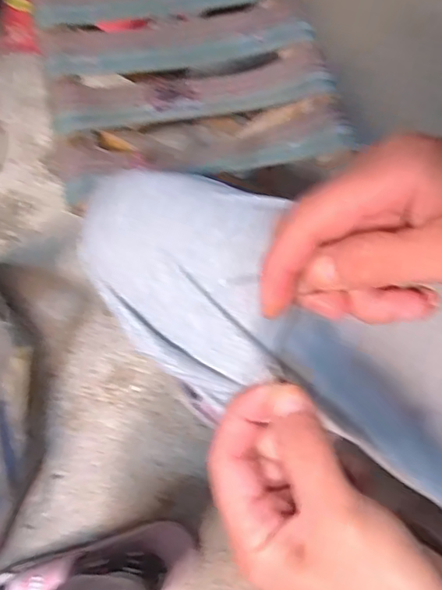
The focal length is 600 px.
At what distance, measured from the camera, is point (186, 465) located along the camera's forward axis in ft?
2.364

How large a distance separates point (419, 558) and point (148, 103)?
1.487 feet

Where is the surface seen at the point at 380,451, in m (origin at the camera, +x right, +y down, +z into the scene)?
(0.108, 0.107, 0.417)

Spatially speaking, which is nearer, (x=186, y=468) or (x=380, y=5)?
(x=186, y=468)

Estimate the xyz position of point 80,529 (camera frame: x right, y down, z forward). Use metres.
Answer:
(-0.162, 0.271, 0.684)

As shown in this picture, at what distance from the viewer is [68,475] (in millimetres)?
709

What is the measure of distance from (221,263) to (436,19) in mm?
795

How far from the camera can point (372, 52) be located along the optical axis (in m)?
0.957

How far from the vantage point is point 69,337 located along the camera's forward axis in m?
0.768

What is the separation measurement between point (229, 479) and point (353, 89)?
852 mm

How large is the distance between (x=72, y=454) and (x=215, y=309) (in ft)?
1.353

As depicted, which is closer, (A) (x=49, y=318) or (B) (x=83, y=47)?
(B) (x=83, y=47)

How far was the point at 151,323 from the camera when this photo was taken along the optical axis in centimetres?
42.4

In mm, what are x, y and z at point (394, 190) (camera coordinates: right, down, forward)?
(62, -37, 219)

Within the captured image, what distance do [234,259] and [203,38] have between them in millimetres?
293

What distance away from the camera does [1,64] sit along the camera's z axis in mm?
901

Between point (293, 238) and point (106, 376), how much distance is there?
563 mm

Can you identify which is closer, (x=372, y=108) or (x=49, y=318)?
(x=49, y=318)

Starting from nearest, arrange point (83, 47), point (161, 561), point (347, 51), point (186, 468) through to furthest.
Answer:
point (83, 47) → point (161, 561) → point (186, 468) → point (347, 51)

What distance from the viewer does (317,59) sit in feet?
1.850

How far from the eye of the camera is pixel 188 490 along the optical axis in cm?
71.0

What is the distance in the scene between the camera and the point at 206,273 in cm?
38.5

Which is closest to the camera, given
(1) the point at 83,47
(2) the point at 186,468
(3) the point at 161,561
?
(1) the point at 83,47
